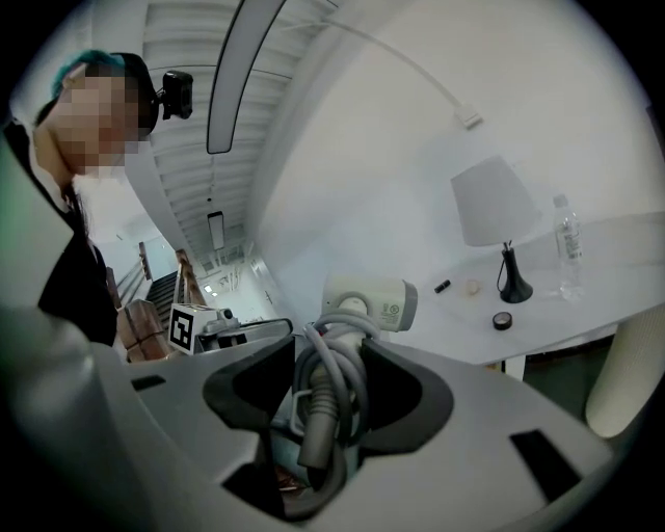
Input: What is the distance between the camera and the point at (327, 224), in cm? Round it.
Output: 132
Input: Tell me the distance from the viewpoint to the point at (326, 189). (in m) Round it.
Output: 1.17
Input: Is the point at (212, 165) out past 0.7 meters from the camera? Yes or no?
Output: Yes.
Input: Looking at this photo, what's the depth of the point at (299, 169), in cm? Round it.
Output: 130
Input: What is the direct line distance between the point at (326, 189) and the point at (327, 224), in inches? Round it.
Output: 11
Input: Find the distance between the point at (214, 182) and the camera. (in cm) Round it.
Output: 171
